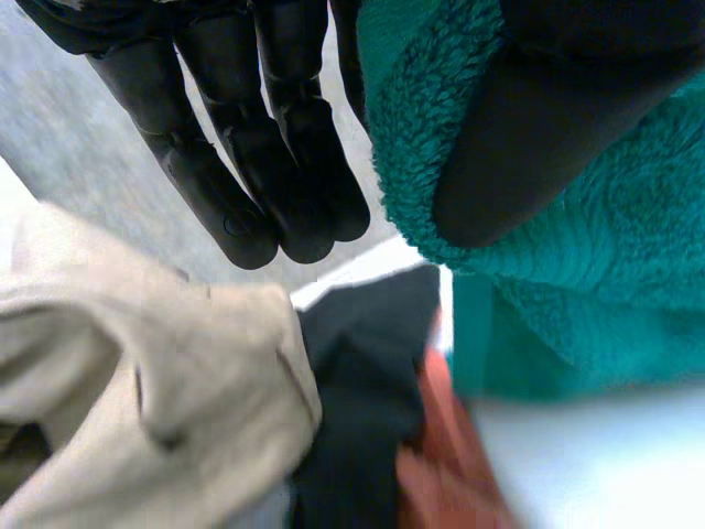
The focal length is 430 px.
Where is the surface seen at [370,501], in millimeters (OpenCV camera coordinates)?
(8, 115, 211)

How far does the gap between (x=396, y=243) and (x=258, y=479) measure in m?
0.475

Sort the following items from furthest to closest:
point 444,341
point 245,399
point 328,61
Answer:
point 328,61
point 444,341
point 245,399

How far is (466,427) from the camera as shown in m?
0.278

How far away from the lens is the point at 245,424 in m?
0.199

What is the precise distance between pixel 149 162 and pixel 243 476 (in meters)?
0.507

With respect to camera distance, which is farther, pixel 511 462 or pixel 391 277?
pixel 391 277

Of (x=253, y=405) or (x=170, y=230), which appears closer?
(x=253, y=405)

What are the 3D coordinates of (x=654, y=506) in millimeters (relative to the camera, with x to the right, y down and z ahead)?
(142, 112, 202)

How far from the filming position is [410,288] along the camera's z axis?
0.360m

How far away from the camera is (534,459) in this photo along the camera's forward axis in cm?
24.6

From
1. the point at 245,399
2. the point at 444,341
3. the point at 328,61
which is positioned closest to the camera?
the point at 245,399

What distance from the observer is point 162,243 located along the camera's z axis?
0.613 metres

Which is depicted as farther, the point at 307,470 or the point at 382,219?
the point at 382,219

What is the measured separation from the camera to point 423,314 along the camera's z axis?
1.118 feet

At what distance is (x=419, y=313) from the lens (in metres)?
0.340

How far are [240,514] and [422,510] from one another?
88 millimetres

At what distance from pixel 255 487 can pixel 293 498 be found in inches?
0.88

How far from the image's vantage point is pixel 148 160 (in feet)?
1.895

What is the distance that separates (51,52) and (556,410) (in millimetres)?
656

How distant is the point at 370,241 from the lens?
663 mm

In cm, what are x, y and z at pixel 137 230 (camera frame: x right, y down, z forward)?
(-30.3, -5.2, 60.2)

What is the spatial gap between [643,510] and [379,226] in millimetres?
499
